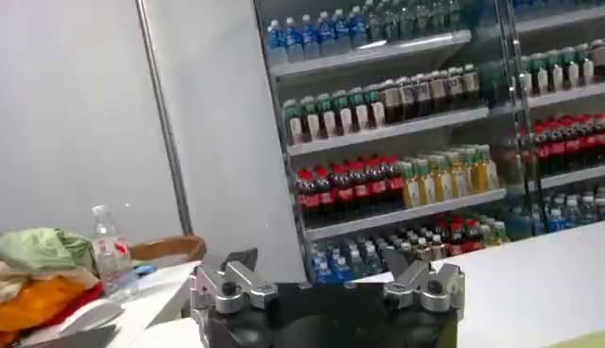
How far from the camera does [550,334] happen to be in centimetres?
33.9

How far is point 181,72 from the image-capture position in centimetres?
179.9

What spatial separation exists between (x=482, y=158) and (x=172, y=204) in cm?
164.4

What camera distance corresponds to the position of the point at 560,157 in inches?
55.16

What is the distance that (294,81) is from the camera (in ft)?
4.805

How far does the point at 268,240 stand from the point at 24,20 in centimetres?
184.6

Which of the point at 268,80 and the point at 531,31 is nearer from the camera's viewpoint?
the point at 268,80

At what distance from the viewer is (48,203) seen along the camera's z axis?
1798 millimetres

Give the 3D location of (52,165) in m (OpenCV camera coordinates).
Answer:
(-1.451, -0.069, 1.787)

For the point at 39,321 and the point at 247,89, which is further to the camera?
the point at 247,89

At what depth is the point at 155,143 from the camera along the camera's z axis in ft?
5.947

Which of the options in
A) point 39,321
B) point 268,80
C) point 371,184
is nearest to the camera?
point 39,321

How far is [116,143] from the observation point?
5.909 ft

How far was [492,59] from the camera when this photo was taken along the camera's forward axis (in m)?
1.279

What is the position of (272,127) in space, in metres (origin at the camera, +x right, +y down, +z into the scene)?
(-0.179, -0.294, 1.818)

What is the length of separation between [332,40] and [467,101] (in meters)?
0.658

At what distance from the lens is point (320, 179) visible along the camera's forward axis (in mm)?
1324

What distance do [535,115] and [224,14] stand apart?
1.819m

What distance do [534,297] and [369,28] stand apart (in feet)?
4.026

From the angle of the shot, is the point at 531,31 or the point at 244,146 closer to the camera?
the point at 531,31

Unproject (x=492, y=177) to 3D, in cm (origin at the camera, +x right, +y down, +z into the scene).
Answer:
(82.8, -0.2, 135.4)

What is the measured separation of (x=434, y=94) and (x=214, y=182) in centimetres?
126.1

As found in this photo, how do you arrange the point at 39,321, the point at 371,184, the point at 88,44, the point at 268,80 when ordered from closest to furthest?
the point at 39,321, the point at 268,80, the point at 371,184, the point at 88,44
